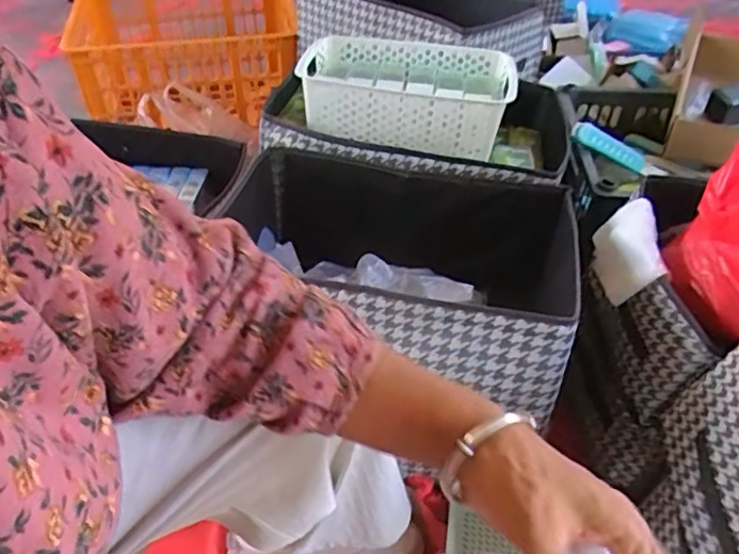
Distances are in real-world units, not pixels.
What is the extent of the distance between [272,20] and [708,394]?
48.33 inches

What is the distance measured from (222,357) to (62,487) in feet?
0.393

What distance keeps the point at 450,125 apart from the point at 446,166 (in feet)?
0.189

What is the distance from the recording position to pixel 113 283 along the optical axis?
0.282m

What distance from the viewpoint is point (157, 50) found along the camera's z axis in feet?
4.041

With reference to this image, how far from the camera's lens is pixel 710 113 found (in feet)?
3.729

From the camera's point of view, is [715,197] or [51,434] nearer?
[51,434]

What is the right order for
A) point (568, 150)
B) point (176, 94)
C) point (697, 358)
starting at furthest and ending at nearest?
point (176, 94) → point (568, 150) → point (697, 358)

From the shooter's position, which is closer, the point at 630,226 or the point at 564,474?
the point at 564,474

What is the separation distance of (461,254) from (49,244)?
0.708 m

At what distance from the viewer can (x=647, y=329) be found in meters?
0.735

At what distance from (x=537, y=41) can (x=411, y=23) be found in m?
0.325

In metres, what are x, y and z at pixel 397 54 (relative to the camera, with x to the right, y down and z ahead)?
(0.042, -0.341, 0.954)

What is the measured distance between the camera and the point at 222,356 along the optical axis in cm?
35.9

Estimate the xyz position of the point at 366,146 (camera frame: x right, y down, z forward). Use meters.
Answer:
(-0.004, -0.173, 0.824)

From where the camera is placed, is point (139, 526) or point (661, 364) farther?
point (661, 364)

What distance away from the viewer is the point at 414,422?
1.134ft

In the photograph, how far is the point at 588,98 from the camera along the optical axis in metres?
1.153

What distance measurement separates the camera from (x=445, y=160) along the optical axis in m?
0.818

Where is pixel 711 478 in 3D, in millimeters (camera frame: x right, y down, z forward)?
(315, 186, 577)

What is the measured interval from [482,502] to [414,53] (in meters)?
0.787

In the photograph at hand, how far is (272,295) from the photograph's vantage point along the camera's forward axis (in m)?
0.370

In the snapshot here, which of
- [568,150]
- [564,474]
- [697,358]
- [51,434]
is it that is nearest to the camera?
[51,434]
